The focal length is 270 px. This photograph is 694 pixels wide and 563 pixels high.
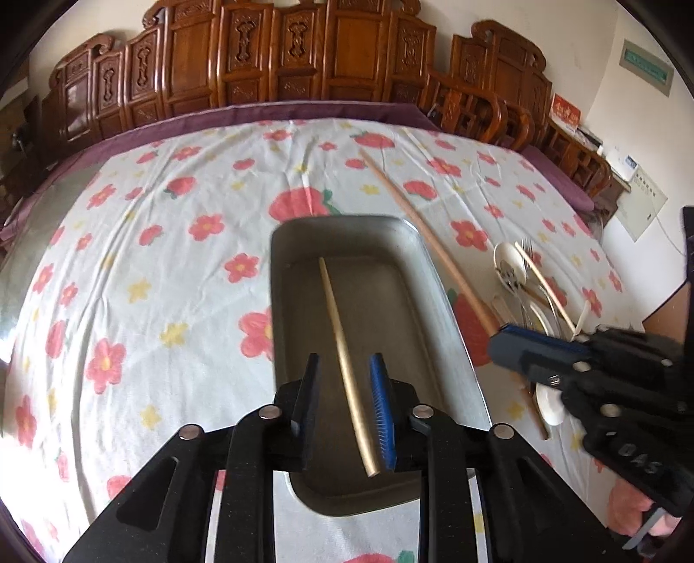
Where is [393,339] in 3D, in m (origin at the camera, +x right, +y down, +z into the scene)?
(0.038, 0.047, 0.214)

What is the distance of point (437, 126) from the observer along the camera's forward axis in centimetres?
88.9

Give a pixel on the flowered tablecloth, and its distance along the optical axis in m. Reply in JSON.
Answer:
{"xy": [152, 260], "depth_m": 0.233}

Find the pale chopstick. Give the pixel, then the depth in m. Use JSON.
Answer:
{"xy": [343, 356], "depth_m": 0.195}

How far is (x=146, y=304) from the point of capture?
0.665 ft

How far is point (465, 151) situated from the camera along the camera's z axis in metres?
0.493

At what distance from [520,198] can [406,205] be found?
10.81 inches

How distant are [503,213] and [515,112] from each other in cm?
60.1

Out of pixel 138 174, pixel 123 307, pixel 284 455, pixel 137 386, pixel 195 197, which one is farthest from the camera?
pixel 138 174

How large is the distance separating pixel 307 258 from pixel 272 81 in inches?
40.79

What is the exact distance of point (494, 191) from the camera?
0.404 meters

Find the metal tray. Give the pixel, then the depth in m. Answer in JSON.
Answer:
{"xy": [439, 304], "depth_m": 0.188}

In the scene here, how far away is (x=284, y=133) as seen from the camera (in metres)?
0.428

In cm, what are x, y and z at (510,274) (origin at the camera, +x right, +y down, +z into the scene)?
(17.6, -1.0, 25.1)

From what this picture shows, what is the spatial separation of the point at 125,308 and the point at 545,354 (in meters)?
0.326

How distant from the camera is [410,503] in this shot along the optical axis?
0.446 feet

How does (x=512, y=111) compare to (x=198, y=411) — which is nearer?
(x=198, y=411)

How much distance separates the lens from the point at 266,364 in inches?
7.47

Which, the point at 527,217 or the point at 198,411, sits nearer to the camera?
the point at 198,411

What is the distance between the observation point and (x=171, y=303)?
8.19 inches
